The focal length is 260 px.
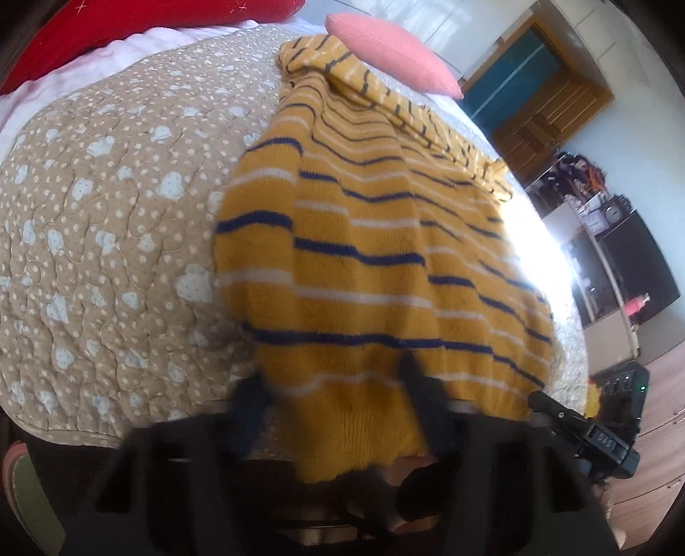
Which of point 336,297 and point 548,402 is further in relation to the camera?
point 548,402

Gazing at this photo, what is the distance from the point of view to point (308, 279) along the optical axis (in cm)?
10.2

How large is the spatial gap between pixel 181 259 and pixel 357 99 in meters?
0.233

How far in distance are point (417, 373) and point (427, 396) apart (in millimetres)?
14

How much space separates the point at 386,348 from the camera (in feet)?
0.358

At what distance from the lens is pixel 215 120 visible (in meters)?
0.125

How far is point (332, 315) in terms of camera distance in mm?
102

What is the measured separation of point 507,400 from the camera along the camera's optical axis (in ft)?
0.547

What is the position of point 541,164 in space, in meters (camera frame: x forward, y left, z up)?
(1.873, -2.060, 1.240)

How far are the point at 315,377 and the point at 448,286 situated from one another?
0.322ft

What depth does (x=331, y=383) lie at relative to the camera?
0.098 m

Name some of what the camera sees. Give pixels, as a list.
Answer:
- pink cushion (393, 51)

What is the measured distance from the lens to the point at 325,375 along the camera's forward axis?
9.8cm

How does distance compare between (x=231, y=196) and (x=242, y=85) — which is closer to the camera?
(x=231, y=196)

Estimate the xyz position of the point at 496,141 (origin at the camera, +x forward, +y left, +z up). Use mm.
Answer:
(2518, -1995, 1839)

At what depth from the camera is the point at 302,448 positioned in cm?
9.6
